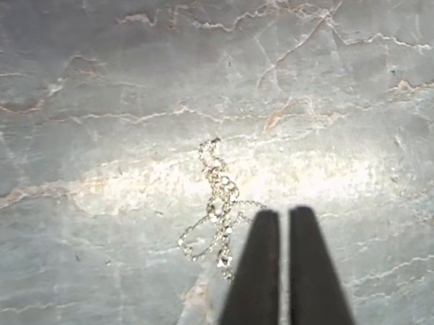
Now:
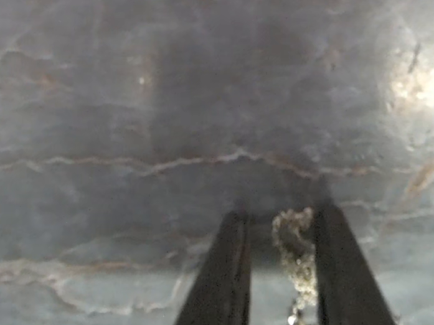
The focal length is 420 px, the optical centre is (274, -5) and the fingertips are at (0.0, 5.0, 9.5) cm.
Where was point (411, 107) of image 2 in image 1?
[265, 83]
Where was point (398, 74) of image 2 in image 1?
[258, 67]
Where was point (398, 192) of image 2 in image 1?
[261, 129]
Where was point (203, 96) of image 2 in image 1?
[169, 79]
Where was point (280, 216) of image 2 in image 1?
[204, 145]
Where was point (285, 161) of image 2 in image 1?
[206, 113]
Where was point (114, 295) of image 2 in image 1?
[109, 202]
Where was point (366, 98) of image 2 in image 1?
[244, 79]
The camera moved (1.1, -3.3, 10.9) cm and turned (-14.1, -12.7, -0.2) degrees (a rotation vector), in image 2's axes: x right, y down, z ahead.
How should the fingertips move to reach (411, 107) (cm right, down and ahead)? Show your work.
In image 1: (265, 83)
Lens distortion: small
Corrected for the turn = (265, 83) rotated by (14.1, 12.7, 0.2) degrees = (359, -21)
Disparity in y = -21 - 107 = -128 px
Pixels from centre = -21 - (-5) = -16 px
Depth = (focal length * move down - pixels from centre * move ahead) / disparity = (420 * (-3.3) - (-16) * 10.9) / (-128) = (-1386 - (-174.4)) / (-128) = -1211.6 / (-128) = 9.5 cm
Right of the camera = (x - centre x) * depth / focal length = (411 - 274) * 9.5 / 420 = 3.1 cm
Down from the camera = (y - centre y) * depth / focal length = (107 - (-5)) * 9.5 / 420 = 2.5 cm
Offset = (right, down, depth) - fingertips = (3.1, 2.5, 9.5) - (0.0, 5.0, 9.5) = (3.1, -2.5, 0.0) cm
Between the fingers? no
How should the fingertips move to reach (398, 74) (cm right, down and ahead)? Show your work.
In image 1: (258, 67)
Lens distortion: small
Corrected for the turn = (258, 67) rotated by (14.1, 12.7, 0.2) degrees = (352, -37)
Disparity in y = -37 - 74 = -111 px
Pixels from centre = -37 - (-5) = -32 px
Depth = (focal length * move down - pixels from centre * move ahead) / disparity = (420 * (-3.3) - (-32) * 10.9) / (-111) = (-1386 - (-348.8)) / (-111) = -1037.2 / (-111) = 9.3 cm
Right of the camera = (x - centre x) * depth / focal length = (398 - 274) * 9.3 / 420 = 2.7 cm
Down from the camera = (y - centre y) * depth / focal length = (74 - (-5)) * 9.3 / 420 = 1.7 cm
Offset = (right, down, depth) - fingertips = (2.7, 1.7, 9.3) - (0.0, 5.0, 9.5) = (2.7, -3.3, -0.2) cm
Between the fingers? no
